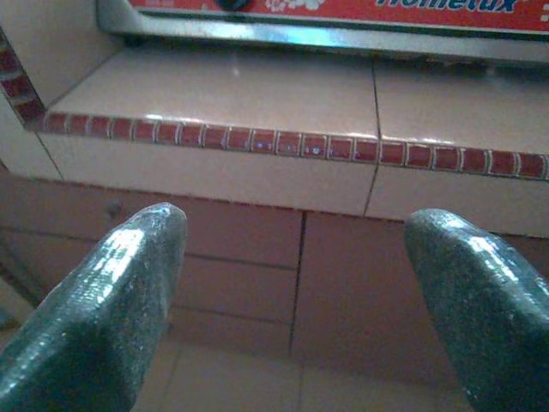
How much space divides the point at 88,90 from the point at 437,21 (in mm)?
313

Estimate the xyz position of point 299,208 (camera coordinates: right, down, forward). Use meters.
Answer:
(0.023, 0.007, 0.298)

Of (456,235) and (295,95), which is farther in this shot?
(295,95)

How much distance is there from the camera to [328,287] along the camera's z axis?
494 millimetres

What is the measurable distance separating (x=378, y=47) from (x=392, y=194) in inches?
5.15

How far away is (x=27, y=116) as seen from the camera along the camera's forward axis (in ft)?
0.934

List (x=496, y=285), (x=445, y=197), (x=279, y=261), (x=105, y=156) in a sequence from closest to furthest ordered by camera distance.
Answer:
(x=496, y=285), (x=445, y=197), (x=105, y=156), (x=279, y=261)

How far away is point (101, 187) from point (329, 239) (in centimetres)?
25.1

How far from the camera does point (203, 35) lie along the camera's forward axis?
12.79 inches

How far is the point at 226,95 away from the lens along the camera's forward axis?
0.999 feet

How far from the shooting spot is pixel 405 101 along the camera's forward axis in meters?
0.290

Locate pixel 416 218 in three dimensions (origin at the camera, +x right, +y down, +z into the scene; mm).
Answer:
(40, 5, 96)

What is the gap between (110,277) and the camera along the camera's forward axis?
6.2 cm

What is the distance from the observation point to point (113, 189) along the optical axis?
33.4 cm

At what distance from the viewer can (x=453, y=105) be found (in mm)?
285

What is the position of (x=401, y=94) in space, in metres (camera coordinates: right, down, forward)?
(0.111, -0.091, 0.298)

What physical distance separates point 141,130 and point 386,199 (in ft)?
0.666

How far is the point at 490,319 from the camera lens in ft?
0.211

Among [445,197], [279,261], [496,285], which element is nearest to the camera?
[496,285]

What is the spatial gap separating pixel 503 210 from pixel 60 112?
1.200 ft

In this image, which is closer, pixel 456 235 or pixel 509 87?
pixel 456 235
